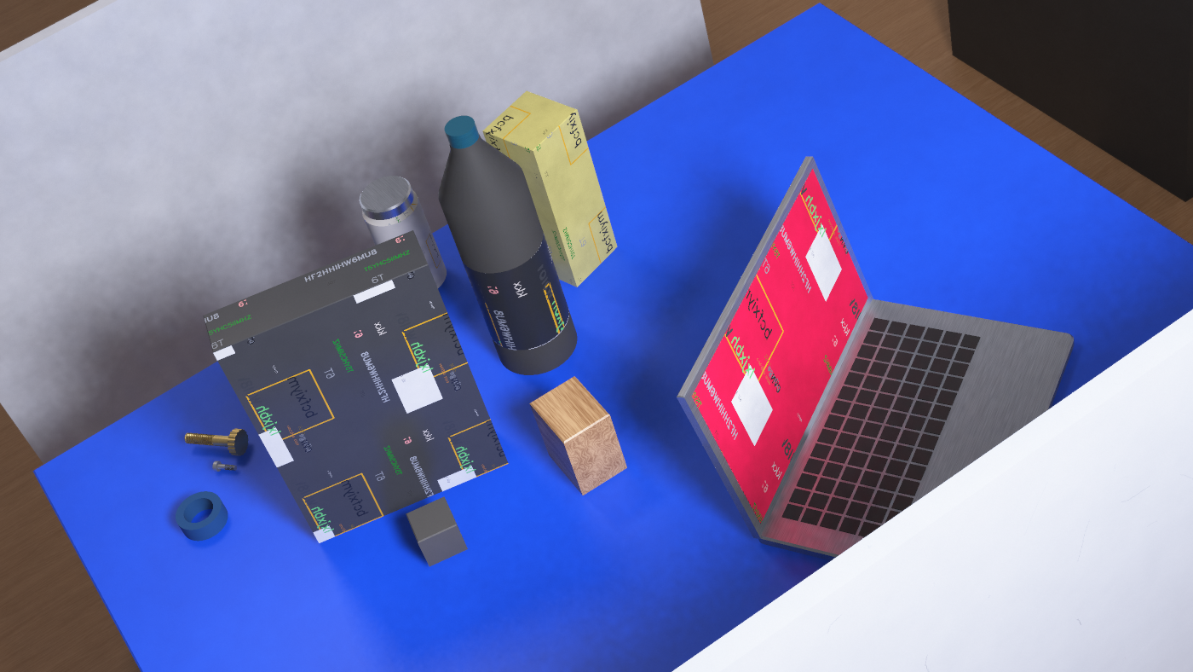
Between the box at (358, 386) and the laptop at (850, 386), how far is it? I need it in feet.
1.6 ft

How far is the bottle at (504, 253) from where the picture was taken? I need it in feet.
5.6 ft

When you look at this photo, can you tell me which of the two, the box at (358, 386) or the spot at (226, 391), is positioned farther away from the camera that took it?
the spot at (226, 391)

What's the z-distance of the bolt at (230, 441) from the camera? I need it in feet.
6.0 ft

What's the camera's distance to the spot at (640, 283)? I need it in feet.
6.3 ft

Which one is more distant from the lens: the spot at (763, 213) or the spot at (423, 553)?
the spot at (763, 213)

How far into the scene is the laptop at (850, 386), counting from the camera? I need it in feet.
5.7 ft

